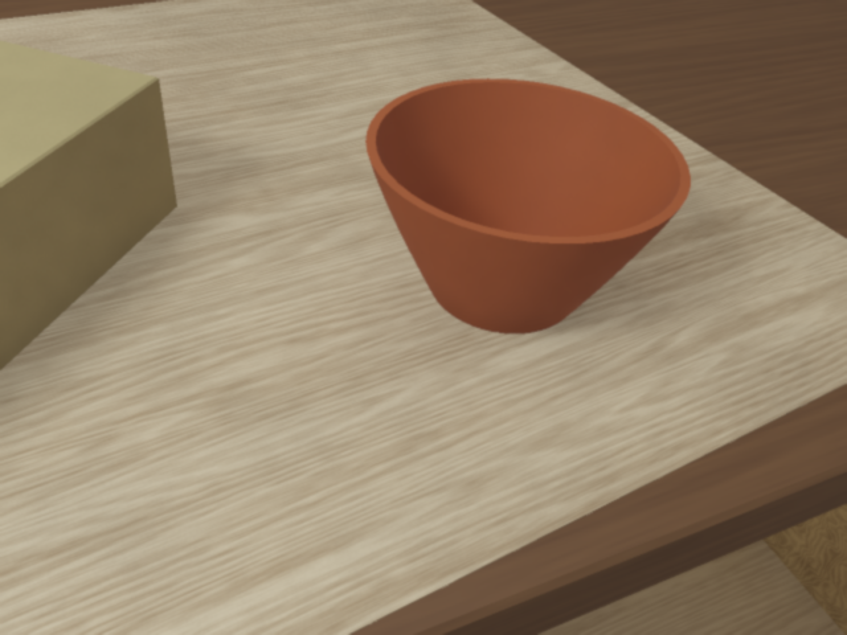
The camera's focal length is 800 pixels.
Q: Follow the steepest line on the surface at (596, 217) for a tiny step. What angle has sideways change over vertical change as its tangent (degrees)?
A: 25
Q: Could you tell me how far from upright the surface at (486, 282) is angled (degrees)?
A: 24
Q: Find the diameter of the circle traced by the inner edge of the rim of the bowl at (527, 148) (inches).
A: 4
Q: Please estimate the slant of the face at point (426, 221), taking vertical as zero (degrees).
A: 19
